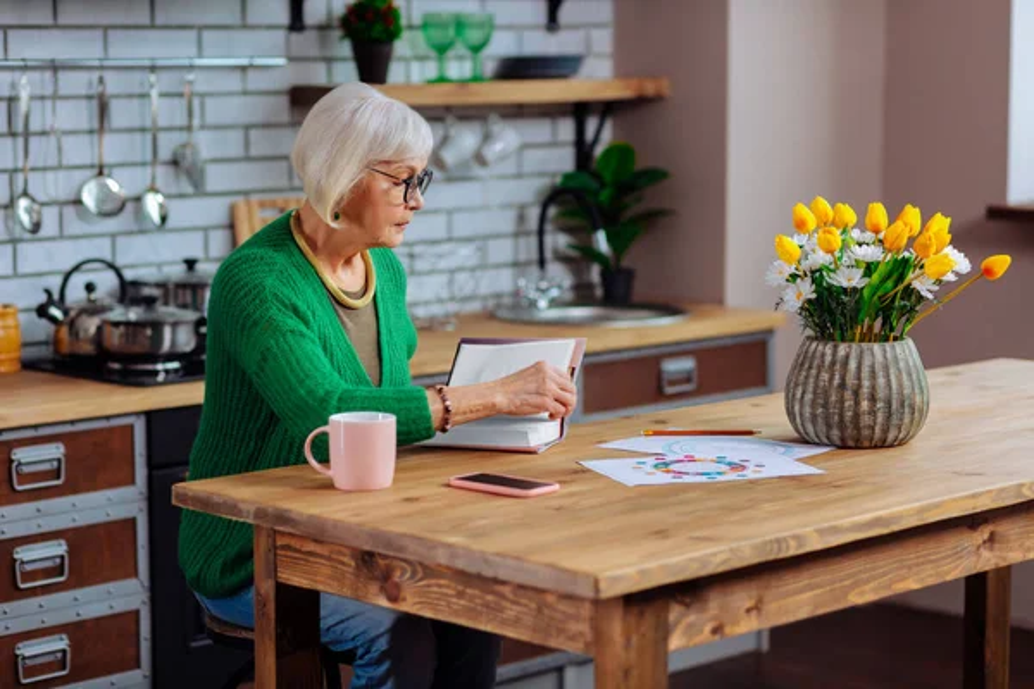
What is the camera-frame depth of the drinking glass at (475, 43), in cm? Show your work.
Edges: (474, 12), (474, 81)
Physical size parallel to the image plane ≈ 18.7 cm
Size in the image = 81 - 12 = 69 px
Focal length ≈ 2420 px
Distance from the camera = focal length · physical size / size in the image = 2420 · 18.7 / 69 = 655.9 cm
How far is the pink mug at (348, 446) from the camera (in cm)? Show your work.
Edges: (303, 451), (396, 451)
Physical size parallel to the image plane ≈ 13.5 cm
Size in the image = 396 - 303 = 93 px
Distance from the camera = focal length · physical size / size in the image = 2420 · 13.5 / 93 = 351.3 cm
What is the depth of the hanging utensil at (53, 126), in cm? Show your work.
Edges: (58, 69), (51, 199)
Physical size parallel to the image plane ≈ 30.5 cm
Size in the image = √((58 - 51)² + (199 - 69)²) = 130 px
Distance from the camera = focal length · physical size / size in the image = 2420 · 30.5 / 130 = 567.8 cm
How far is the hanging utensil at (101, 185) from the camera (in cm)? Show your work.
Edges: (98, 76), (122, 211)
Physical size parallel to the image plane ≈ 32.4 cm
Size in the image = √((122 - 98)² + (211 - 76)²) = 137 px
Distance from the camera = focal length · physical size / size in the image = 2420 · 32.4 / 137 = 572.3 cm
